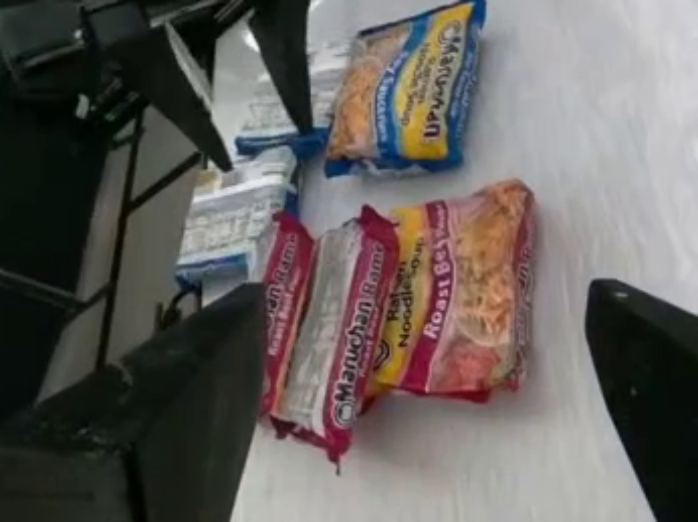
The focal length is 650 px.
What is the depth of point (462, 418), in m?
0.352
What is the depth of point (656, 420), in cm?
8.4
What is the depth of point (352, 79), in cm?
49.5
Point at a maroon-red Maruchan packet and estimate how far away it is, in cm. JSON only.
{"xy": [356, 250], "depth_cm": 37.2}
